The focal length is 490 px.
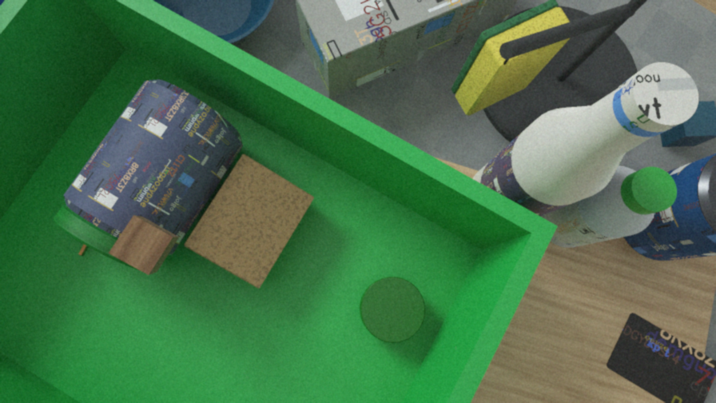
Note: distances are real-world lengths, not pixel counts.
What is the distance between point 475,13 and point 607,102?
0.722 feet

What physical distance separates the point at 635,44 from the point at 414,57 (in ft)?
0.731

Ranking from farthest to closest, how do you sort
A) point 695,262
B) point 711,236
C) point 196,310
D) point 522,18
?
point 695,262 → point 196,310 → point 711,236 → point 522,18

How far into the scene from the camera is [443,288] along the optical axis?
1.403ft

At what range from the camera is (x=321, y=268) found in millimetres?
427

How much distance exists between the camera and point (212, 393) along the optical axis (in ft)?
1.327

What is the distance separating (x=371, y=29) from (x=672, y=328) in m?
0.365

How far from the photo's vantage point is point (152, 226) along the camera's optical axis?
0.323 metres

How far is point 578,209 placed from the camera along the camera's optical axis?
371mm

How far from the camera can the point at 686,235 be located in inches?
14.45

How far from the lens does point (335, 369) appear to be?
412 mm

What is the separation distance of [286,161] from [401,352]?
19.4 cm

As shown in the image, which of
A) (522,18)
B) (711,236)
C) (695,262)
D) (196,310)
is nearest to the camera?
(522,18)

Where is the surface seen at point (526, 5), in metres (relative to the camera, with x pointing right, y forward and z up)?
(0.167, 0.489, 0.194)

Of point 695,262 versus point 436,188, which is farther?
point 695,262

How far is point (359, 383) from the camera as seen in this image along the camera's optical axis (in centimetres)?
41.0

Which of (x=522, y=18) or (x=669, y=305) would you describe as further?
(x=669, y=305)

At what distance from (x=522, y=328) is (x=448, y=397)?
0.154m

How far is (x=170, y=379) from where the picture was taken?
405 millimetres

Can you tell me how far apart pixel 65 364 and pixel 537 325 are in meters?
0.398

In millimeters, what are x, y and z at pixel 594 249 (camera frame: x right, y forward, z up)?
(213, 442, -43)

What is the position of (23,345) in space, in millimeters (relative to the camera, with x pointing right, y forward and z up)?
(-276, 406, -119)

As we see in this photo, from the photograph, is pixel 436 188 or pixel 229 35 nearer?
pixel 436 188
